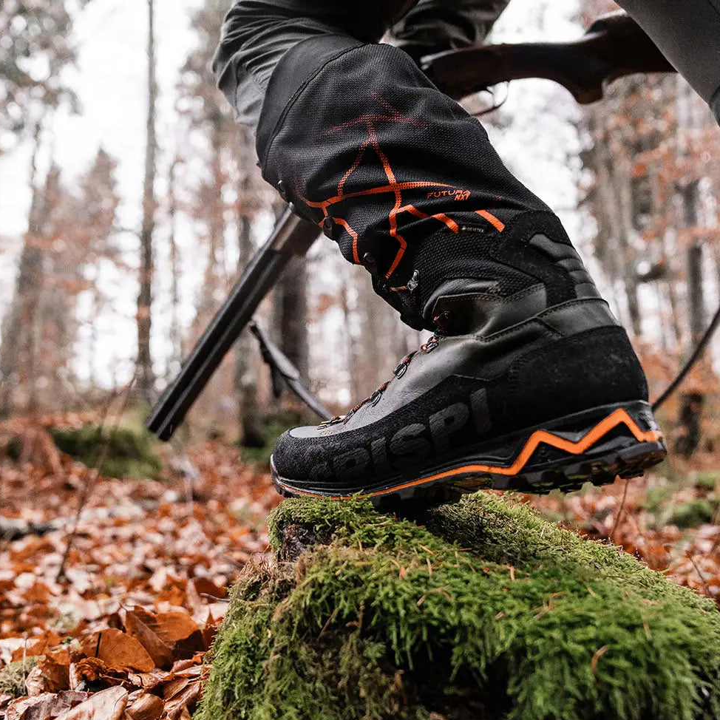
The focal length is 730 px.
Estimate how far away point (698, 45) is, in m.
0.630
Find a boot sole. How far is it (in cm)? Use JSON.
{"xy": [522, 459], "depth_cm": 57.6}
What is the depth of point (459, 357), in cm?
60.9
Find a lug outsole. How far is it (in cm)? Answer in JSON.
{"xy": [527, 477], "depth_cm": 57.1}
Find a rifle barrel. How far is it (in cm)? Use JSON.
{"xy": [231, 320], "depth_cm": 102.1}
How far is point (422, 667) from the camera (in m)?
0.528
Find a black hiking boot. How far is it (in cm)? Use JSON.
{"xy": [449, 282], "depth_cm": 60.8}
